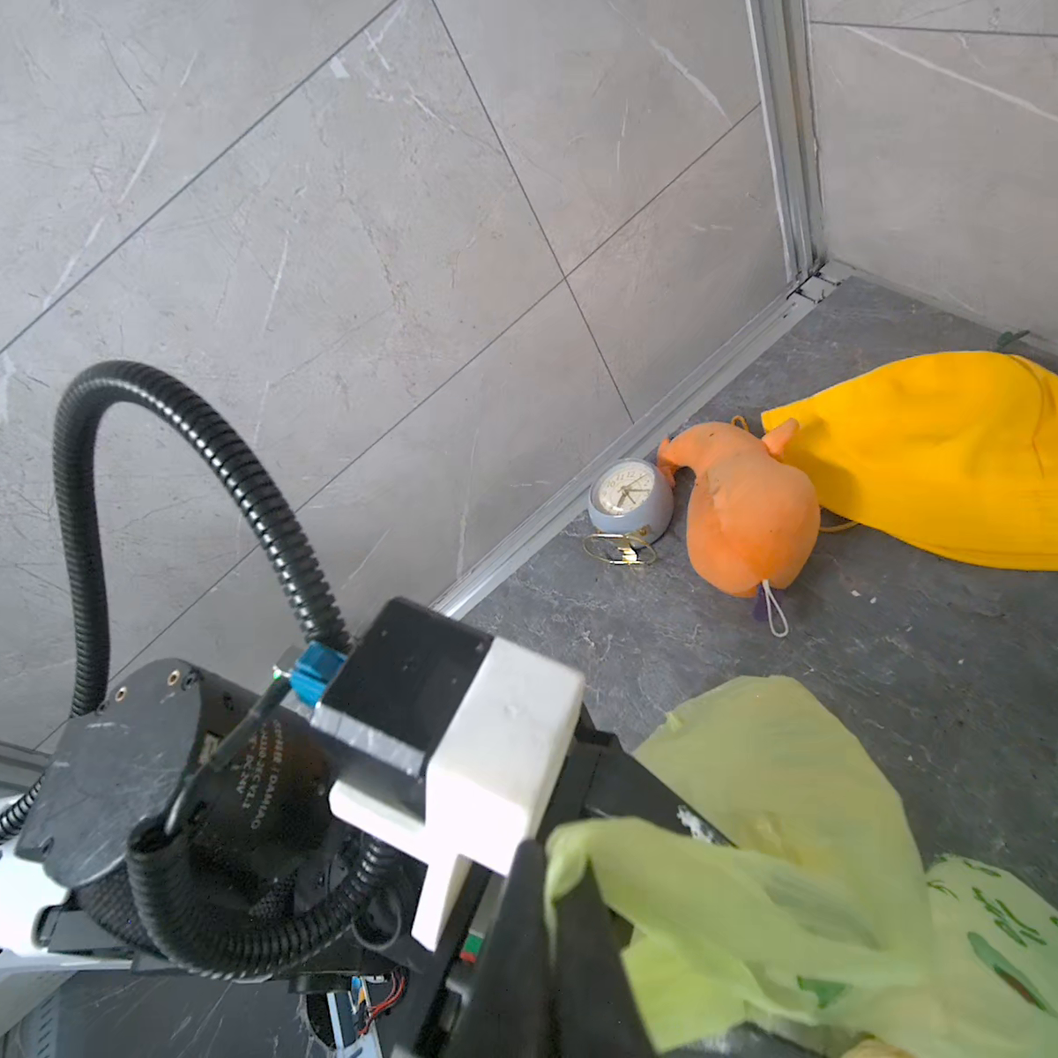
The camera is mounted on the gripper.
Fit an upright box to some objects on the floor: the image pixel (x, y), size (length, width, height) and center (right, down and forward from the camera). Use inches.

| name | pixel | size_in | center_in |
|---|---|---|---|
| orange plush toy | [754, 517] | [7.1, 4.7, 3.4] | [7.6, -1.0, 20.8] |
| gray alarm clock | [631, 497] | [3.1, 2.8, 2.0] | [4.3, -0.8, 23.9] |

